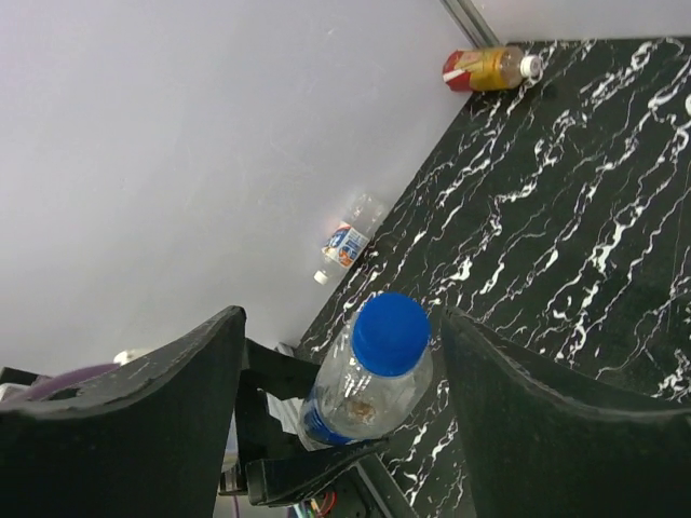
Q: From the camera's view, would pushing the white cap @ 531,64 on its left side make it slide toward the blue cap @ 392,324?
[A] no
[B] yes
A: [A] no
Q: Which side edge of the image is the white cap @ 531,64 not close to, left or right?
[A] left
[B] right
A: [A] left
Q: Switching sharp focus from the blue cap @ 392,324 to the white cap @ 531,64, should the focus distance move nearer or farther?
[A] nearer
[B] farther
A: [B] farther
Q: If a point cloud filter discards everything beyond a cutoff distance, which of the white cap @ 531,64 or the blue cap @ 392,324 could survive while the other is cut?
[A] the blue cap
[B] the white cap
A: [A] the blue cap
Q: Were the photo printed and hung upside down on a wall, which of the white cap @ 531,64 or the blue cap @ 392,324 would be seen nearer the ceiling?
[A] the white cap
[B] the blue cap
A: [B] the blue cap
Q: If this photo were turned upside down, which would then appear lower in it: the white cap @ 531,64 or the blue cap @ 392,324?
[A] the blue cap
[B] the white cap
A: [B] the white cap
